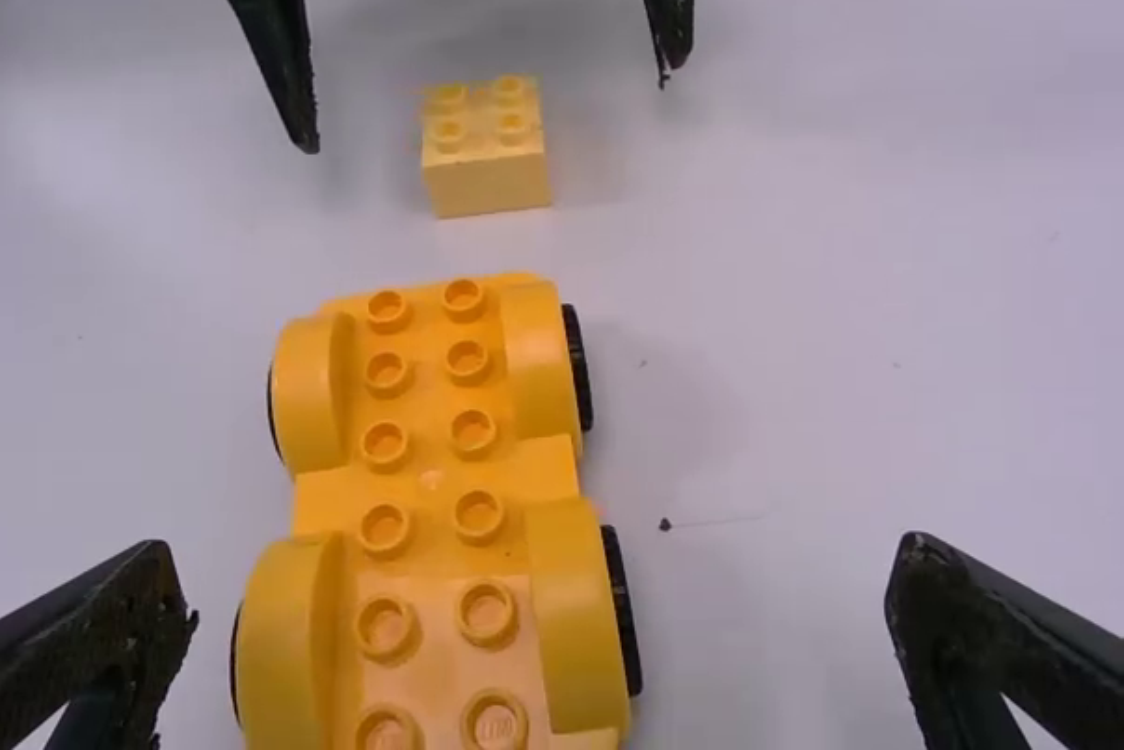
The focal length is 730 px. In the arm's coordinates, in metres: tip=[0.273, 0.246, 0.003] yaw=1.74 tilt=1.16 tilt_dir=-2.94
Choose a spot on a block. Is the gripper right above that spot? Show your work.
Block: pixel (484, 131)
Where the gripper would land: (544, 611)
Offset right in the picture ≈ -0.014 m
Offset up in the picture ≈ 0.126 m
Picture right, in the arm's axes = (cos(yaw), sin(yaw)) = (cos(1.74), sin(1.74)) = (-0.168, 0.986)
Picture up, in the arm's axes = (-sin(yaw), cos(yaw)) = (-0.986, -0.168)
Move = offset right × picture right + offset up × picture up = -0.014 × (-0.168, 0.986) + 0.126 × (-0.986, -0.168) = (-0.122, -0.035) m
Target = tip + move = (0.273, 0.246) + (-0.122, -0.035) = (0.151, 0.211) m
Length of the move = √((-0.122)² + (-0.035)²) = 0.127 m
Lined up (within 0.02 m)? 0.127 ≥ 0.02, so no
